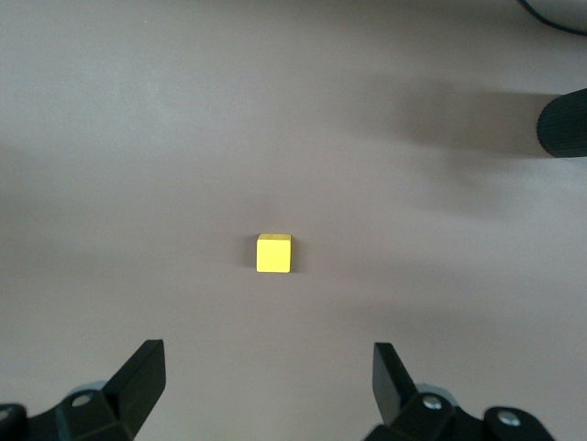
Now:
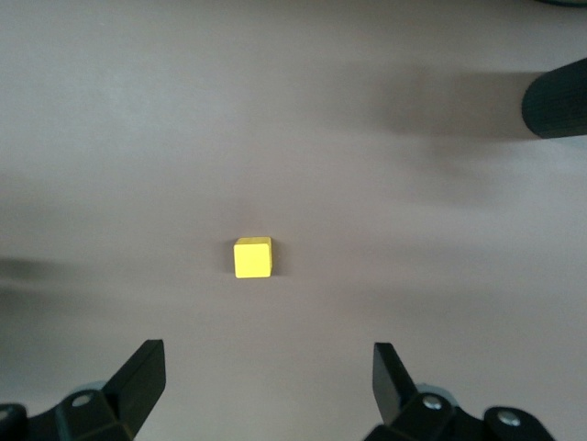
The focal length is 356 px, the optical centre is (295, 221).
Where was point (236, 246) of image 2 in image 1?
[259, 241]
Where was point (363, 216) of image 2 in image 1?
[381, 220]
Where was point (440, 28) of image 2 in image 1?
[465, 48]
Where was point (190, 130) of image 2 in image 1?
[221, 127]
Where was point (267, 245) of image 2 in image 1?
[288, 242]
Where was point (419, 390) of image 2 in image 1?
on the gripper
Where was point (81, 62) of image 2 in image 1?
[122, 56]
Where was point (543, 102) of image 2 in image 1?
[558, 122]
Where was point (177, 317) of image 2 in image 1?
[194, 307]
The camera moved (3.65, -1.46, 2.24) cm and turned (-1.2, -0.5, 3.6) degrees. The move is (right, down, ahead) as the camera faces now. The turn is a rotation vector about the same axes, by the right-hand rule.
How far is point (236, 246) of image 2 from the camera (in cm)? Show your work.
Same point in image 1: (259, 241)
Lens distortion: small
Without the rotation = (259, 241) rotated by (1.2, 0.5, -3.6) degrees = (263, 236)
Parallax in x = 263 − 236 = 27 px
Pixels from centre = 263 − 295 = -32 px
Depth = (focal length × move right − pixels from centre × move ahead) / parallax = (356 × 3.65 − (-32) × 2.24) / 27 = (1299.4 − (-71.68)) / 27 = 1371.08 / 27 = 50.8 cm
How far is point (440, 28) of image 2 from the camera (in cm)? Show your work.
Same point in image 1: (465, 48)
Lens distortion: small
Without the rotation = (465, 48) rotated by (1.2, 0.5, -3.6) degrees = (459, 27)
Parallax in x = 459 − 440 = 19 px
Pixels from centre = 459 − 295 = 164 px
Depth = (focal length × move right − pixels from centre × move ahead) / parallax = (356 × 3.65 − 164 × 2.24) / 19 = (1299.4 − 367.36) / 19 = 932.04 / 19 = 49.1 cm
